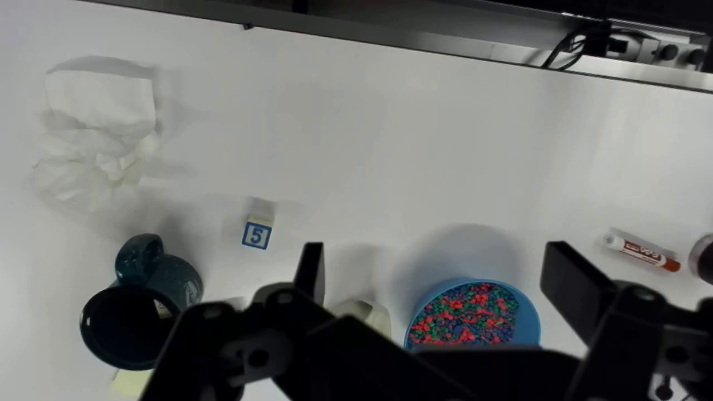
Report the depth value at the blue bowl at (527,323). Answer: About 522mm.
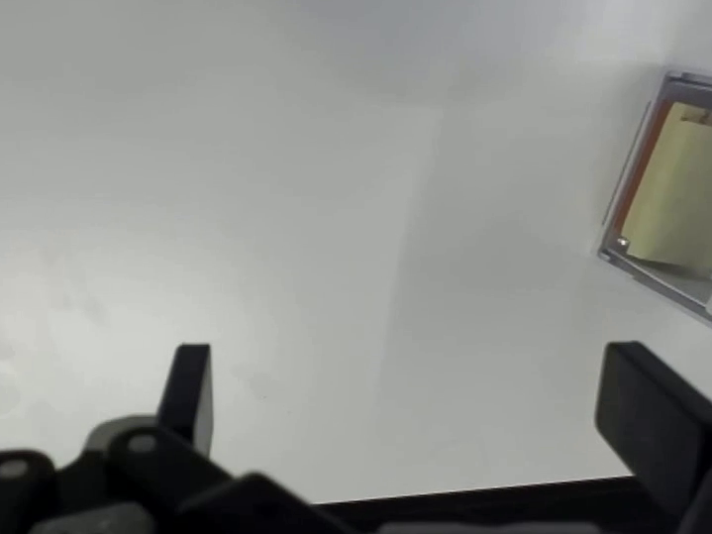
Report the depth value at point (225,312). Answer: About 384mm.
